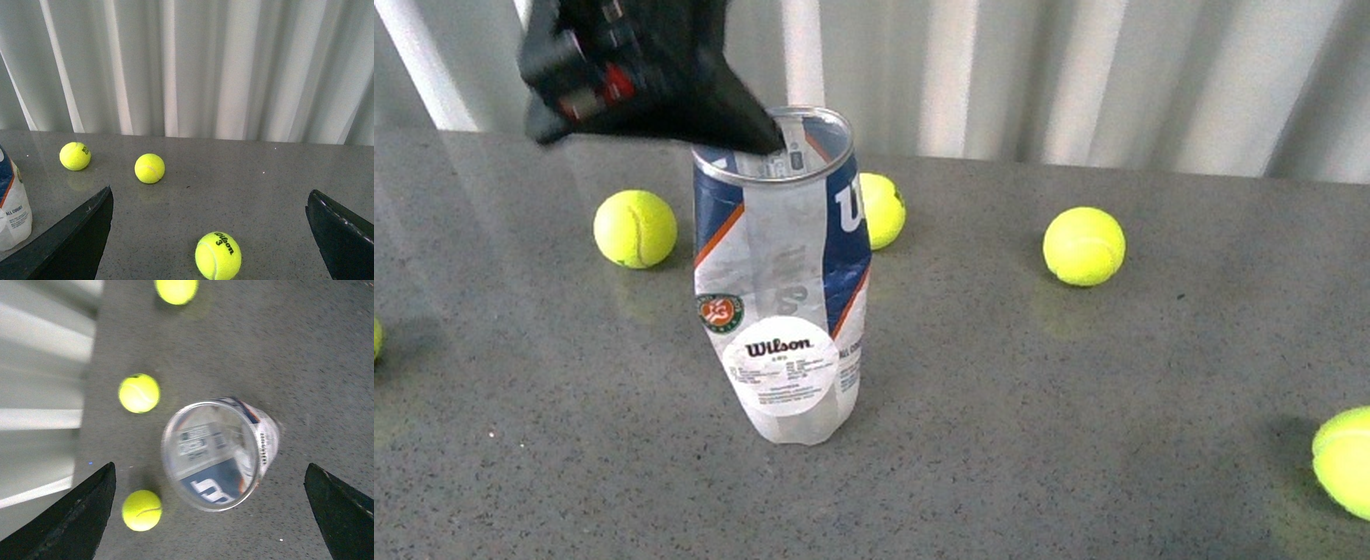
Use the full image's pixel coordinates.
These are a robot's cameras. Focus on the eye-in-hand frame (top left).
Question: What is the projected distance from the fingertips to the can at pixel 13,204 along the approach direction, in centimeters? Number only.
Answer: 18.4

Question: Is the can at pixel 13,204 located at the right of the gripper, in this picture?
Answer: no

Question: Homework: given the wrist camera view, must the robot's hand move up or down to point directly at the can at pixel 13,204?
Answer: down

